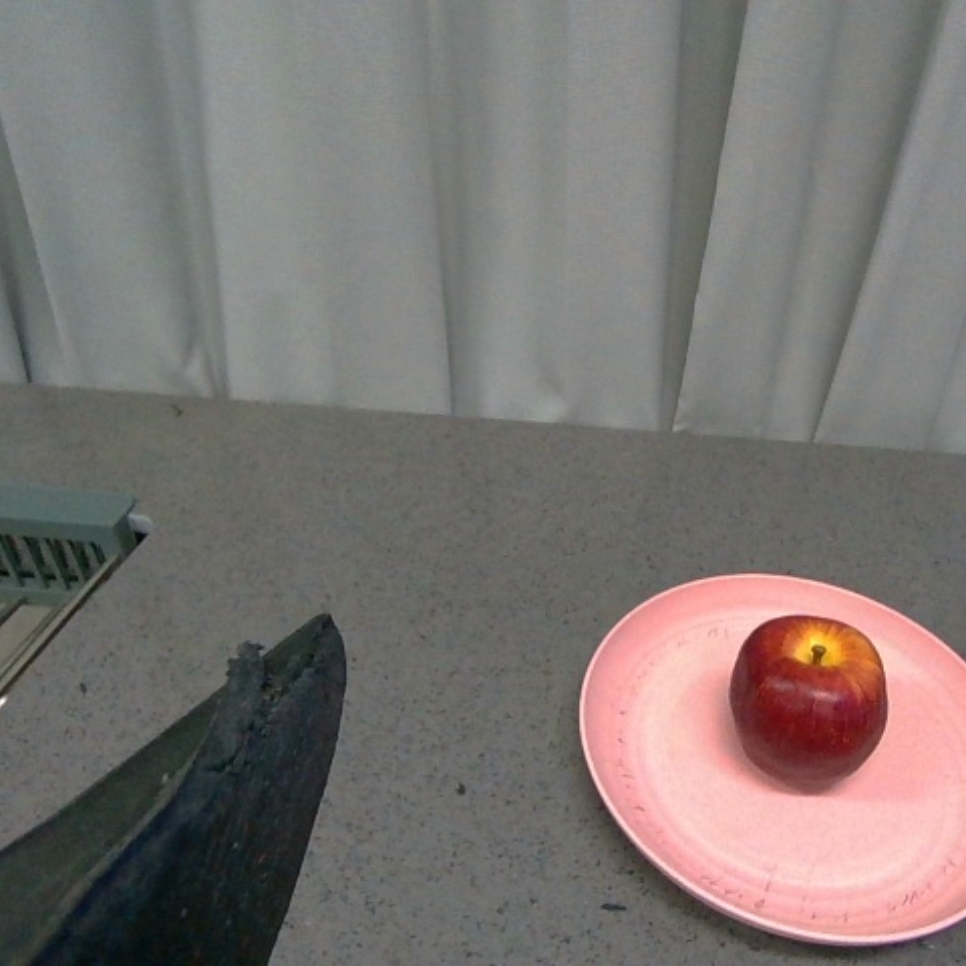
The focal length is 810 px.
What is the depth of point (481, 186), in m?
0.627
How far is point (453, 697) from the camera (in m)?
0.456
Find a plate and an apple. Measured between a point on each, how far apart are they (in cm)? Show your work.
Plate: pixel (876, 860), depth: about 37.7 cm
Apple: pixel (810, 695), depth: about 37.2 cm
Offset in the image plane: about 8.7 cm
Depth offset = 37.7 - 37.2 = 0.5 cm
Total distance = sqrt(offset in the image plane^2 + depth offset^2) = sqrt(8.7^2 + 0.5^2) = 8.7 cm
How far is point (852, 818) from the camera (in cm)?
39.5
